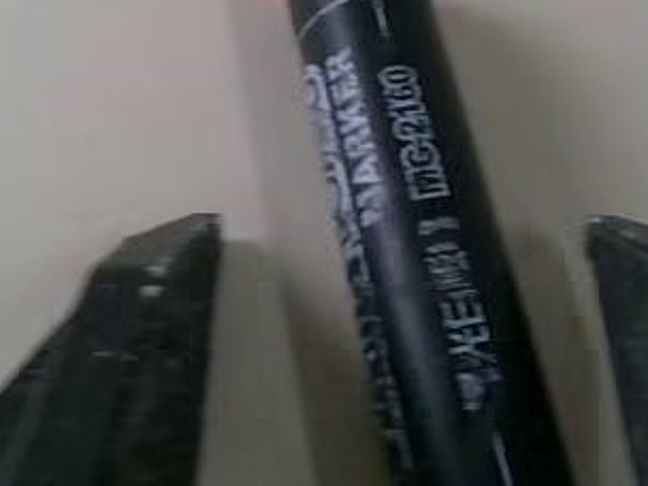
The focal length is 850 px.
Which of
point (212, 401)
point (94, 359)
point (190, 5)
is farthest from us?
point (190, 5)

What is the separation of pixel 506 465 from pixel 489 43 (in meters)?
0.063

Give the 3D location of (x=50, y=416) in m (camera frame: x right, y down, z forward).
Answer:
(-0.021, 0.013, 0.065)

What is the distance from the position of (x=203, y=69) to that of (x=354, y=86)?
0.98 inches

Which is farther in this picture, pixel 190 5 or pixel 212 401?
pixel 190 5

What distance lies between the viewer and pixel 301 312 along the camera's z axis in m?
0.104

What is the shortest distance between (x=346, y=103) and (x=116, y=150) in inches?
1.19

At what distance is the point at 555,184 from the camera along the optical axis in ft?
0.367

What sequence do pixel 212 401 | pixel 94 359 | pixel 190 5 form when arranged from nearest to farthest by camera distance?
pixel 94 359 < pixel 212 401 < pixel 190 5

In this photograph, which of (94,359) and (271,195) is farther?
(271,195)

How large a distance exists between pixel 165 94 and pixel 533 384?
0.196 feet

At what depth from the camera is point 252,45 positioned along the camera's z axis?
0.385ft

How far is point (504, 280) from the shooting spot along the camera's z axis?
0.093m

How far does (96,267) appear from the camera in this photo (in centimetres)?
8.6

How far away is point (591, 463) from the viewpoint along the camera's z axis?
99mm

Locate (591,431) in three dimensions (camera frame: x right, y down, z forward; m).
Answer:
(0.031, 0.022, 0.100)

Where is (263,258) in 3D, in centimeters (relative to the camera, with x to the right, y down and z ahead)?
(-0.8, 0.2, 10.6)

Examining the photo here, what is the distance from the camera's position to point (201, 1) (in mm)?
119

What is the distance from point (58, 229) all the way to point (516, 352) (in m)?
0.055

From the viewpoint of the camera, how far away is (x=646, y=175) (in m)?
0.112

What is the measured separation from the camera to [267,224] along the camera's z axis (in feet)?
0.354

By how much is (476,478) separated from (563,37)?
0.226ft
